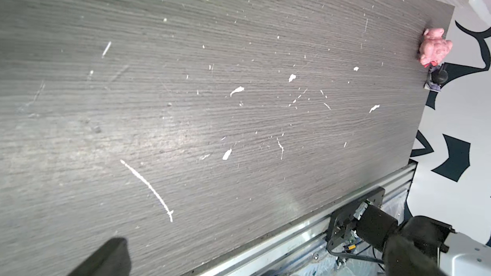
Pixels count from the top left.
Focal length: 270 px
Distance of the pink toy near (435, 48) from the lens?
Answer:
492 millimeters.
Would you mind estimating how wide the pink toy near (435, 48) is?
Answer:
57 millimeters.
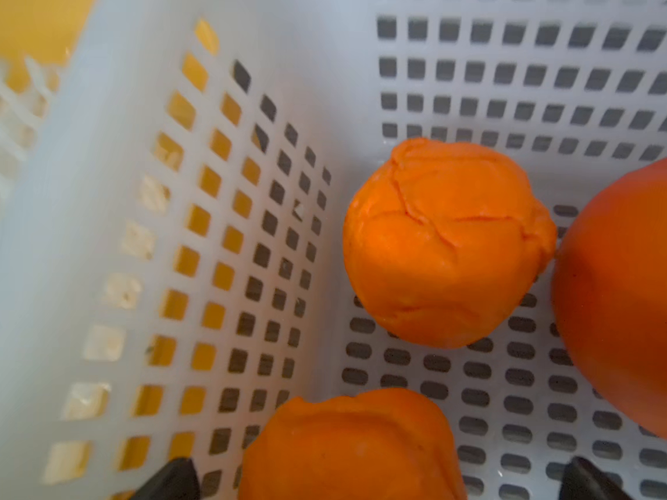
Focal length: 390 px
Distance of the white perforated plastic basket near (593, 37) from the lens?
Answer:
124 millimeters.
Would you mind estimating how wide the bare bumpy-skinned orange near (449, 231) is?
Answer:
55 millimeters.
